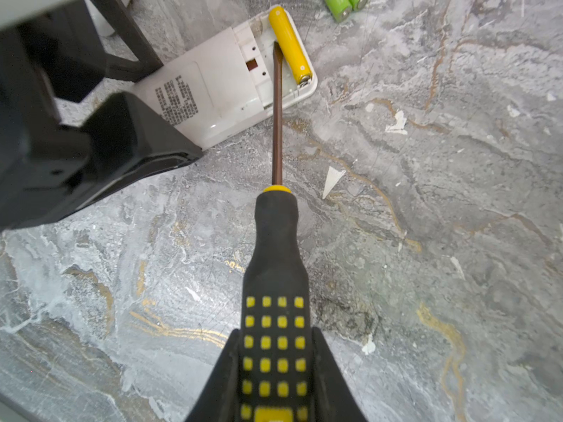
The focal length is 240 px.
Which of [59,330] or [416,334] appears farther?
[59,330]

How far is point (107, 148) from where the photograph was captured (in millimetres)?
77

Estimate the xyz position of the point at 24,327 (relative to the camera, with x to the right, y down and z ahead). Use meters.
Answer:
(-0.188, 0.080, 0.167)

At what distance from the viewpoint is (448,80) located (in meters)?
0.139

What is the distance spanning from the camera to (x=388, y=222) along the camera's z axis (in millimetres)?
141

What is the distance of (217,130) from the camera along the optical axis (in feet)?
0.451

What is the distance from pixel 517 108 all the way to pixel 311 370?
0.554 ft

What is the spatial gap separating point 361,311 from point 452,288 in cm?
5.1

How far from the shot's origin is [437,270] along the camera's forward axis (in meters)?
0.138

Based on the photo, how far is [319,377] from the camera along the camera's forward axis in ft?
0.204

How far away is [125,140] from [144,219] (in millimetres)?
97

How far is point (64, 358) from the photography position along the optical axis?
0.534ft

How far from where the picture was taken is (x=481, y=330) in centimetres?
13.5

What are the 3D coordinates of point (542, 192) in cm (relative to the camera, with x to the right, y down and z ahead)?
(14.1, -1.0, 13.3)

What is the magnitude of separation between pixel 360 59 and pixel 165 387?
0.231 meters
